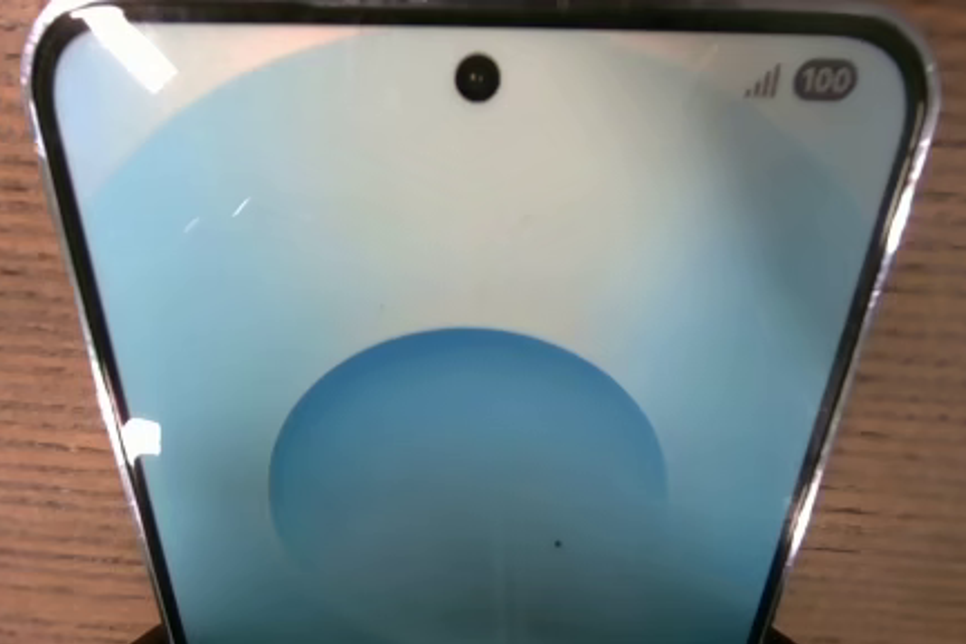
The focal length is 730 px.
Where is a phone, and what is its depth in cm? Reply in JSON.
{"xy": [484, 238], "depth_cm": 6.3}
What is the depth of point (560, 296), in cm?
6.5
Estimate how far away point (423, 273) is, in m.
0.064
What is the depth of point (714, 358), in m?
0.068
